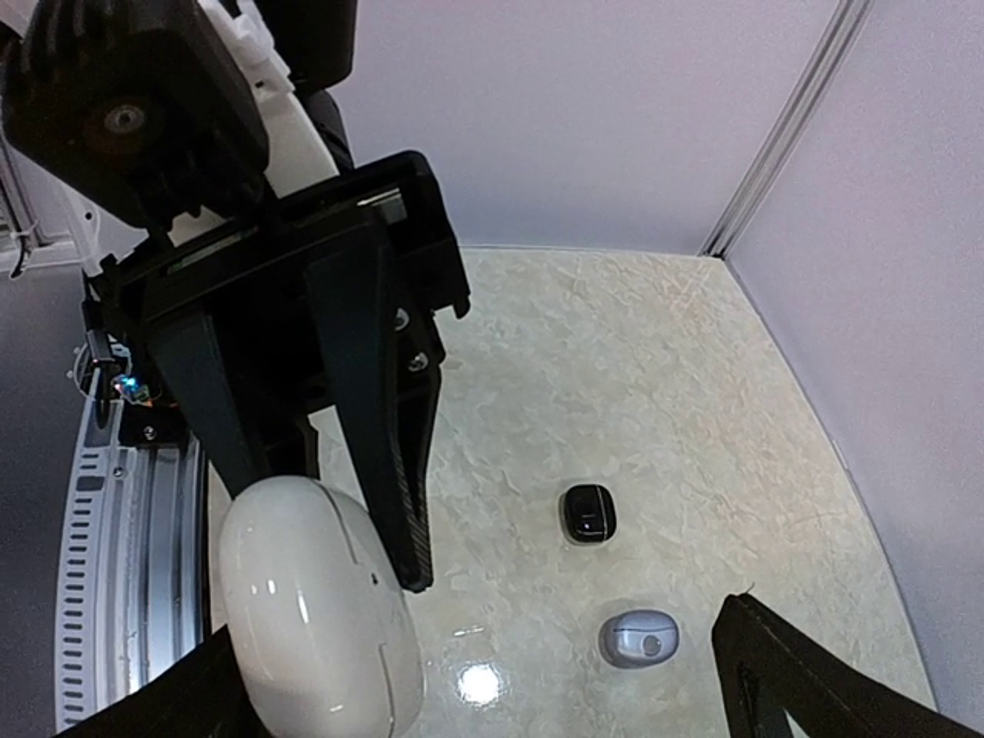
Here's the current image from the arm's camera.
**Question:** Where would you grab the grey case located at 640,637, its right or left side, to pull it in toward the middle of the image?
**Answer:** Left.

**Question:** Which side of the frame, left or right, is free of the grey case located at 640,637?
**Answer:** Left.

